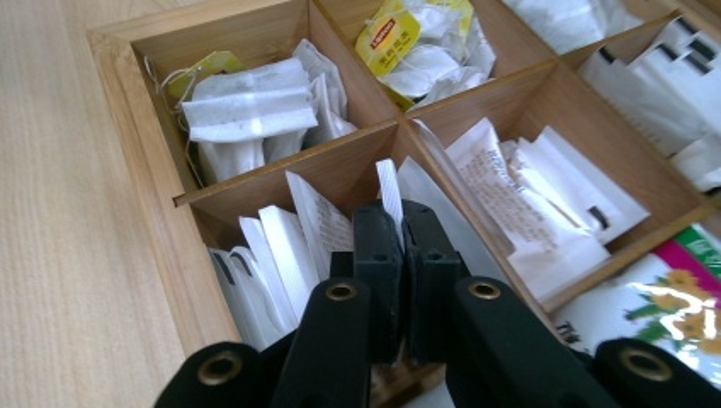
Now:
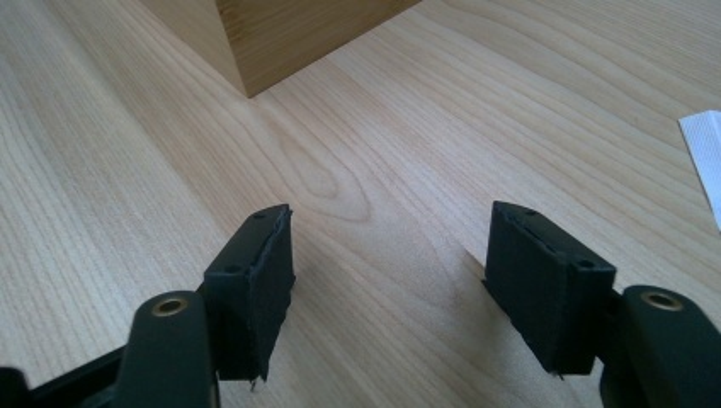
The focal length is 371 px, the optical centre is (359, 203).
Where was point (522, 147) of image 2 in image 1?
out of view
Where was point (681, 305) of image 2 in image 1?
on the gripper
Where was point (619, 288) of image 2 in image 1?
on the gripper
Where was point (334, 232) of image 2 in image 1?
out of view
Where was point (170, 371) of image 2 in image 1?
on the gripper
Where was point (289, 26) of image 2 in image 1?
out of view
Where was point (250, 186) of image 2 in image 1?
out of view
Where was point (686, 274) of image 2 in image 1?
out of view
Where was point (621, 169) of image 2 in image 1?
out of view
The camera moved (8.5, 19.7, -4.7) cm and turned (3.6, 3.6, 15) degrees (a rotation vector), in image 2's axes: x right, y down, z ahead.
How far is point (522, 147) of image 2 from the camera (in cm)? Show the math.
Match in image 1: out of view, so can't triangulate
Depth by eye ≈ 13.1 cm
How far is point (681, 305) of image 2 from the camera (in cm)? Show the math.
Match in image 1: it moves with the camera, so can't triangulate
Depth by eye ≈ 5.4 cm
